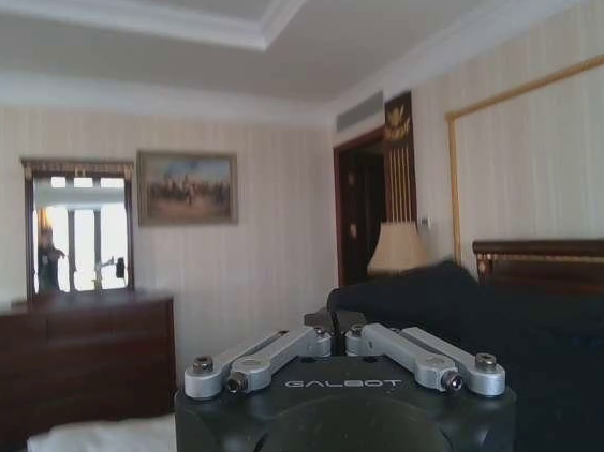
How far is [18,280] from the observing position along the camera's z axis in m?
3.00

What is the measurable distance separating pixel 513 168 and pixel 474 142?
1.038ft

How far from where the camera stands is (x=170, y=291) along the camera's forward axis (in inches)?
134.39

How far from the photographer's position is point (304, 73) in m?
3.23

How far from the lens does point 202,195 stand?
3.55 meters

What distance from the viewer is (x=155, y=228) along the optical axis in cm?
339.4

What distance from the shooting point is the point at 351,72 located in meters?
3.24

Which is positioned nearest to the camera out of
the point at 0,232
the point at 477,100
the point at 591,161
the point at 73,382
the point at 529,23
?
the point at 591,161

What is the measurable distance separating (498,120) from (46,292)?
125.64 inches

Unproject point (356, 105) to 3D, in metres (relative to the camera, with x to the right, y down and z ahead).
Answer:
(0.476, -1.047, 3.639)

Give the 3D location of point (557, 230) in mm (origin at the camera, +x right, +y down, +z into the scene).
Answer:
(1236, 23, 2009)

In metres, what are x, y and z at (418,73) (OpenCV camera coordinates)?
(0.811, -1.059, 2.891)

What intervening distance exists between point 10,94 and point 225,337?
8.040ft

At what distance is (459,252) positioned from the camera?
2.58 m

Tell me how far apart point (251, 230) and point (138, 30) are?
1.81 metres

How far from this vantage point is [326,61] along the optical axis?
3040 mm

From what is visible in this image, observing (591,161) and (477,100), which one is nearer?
(591,161)

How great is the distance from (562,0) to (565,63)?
0.988 feet

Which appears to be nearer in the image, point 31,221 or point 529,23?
point 529,23

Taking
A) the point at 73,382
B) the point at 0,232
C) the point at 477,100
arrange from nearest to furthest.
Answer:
1. the point at 477,100
2. the point at 73,382
3. the point at 0,232

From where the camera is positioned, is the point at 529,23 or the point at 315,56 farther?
the point at 315,56

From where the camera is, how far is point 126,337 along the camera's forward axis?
281.8cm

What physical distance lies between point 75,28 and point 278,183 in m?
1.95
